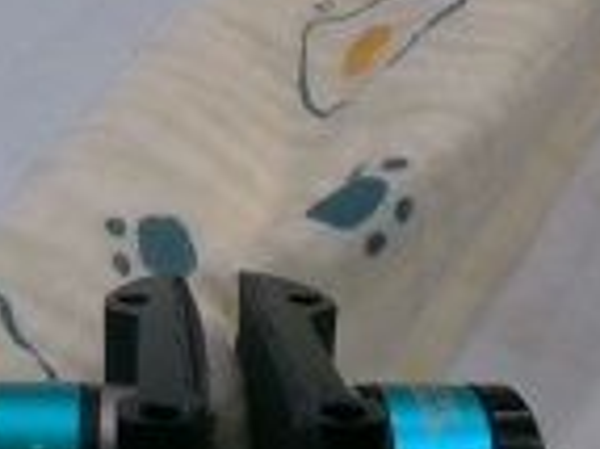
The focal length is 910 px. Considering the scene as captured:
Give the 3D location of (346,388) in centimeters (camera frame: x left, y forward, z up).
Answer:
(-0.4, 8.2, -1.5)

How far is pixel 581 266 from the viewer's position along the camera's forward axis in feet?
0.55

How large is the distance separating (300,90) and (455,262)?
3.9 cm

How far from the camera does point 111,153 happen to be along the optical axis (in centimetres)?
15.3

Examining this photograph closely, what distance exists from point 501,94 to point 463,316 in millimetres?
34

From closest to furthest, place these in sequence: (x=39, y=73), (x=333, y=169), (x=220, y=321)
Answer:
(x=220, y=321), (x=333, y=169), (x=39, y=73)

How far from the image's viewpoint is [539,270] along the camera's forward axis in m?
0.17

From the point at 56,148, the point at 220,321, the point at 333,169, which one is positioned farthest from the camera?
the point at 56,148

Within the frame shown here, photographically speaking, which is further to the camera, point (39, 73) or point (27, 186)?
point (39, 73)

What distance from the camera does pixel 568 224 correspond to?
0.17 meters

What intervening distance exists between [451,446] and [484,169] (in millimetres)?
70

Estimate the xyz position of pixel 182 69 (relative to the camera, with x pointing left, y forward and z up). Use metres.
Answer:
(0.022, 0.168, 0.028)

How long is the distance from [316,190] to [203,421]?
5.8 centimetres

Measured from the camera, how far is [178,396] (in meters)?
0.08

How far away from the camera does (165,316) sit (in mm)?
96

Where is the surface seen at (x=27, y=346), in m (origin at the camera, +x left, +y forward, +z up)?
(0.033, 0.107, -0.015)

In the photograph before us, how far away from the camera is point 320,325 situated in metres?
0.10

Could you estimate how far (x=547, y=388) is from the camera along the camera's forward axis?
0.15 meters

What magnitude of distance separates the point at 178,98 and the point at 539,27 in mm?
60

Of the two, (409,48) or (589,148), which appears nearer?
(409,48)

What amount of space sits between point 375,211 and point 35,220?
0.05 m

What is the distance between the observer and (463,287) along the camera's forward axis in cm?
15.3

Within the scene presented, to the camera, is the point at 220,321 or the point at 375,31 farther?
the point at 375,31
